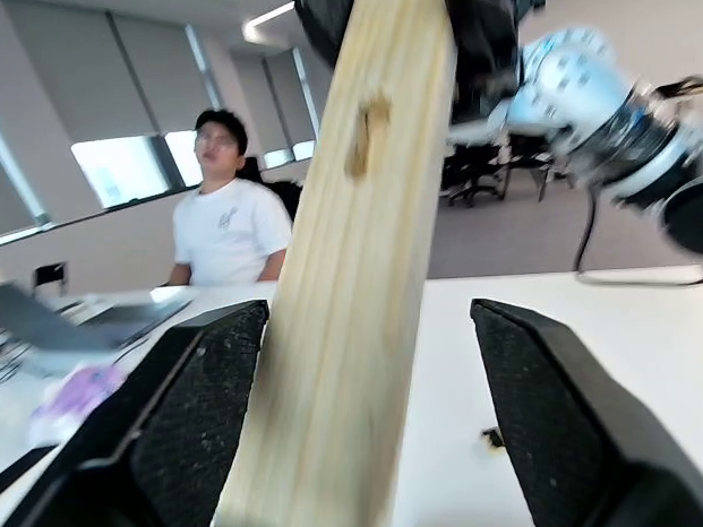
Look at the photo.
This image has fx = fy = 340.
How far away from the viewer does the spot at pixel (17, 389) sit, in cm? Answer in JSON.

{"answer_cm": 72.1}

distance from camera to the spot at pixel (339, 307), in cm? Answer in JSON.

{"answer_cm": 9.4}

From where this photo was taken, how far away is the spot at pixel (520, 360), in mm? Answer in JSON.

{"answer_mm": 70}

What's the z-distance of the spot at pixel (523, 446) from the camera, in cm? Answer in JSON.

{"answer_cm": 6.8}

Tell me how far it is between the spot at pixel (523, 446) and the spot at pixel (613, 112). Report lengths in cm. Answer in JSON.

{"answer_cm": 23.2}

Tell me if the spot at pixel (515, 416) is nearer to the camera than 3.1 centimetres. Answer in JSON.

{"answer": false}

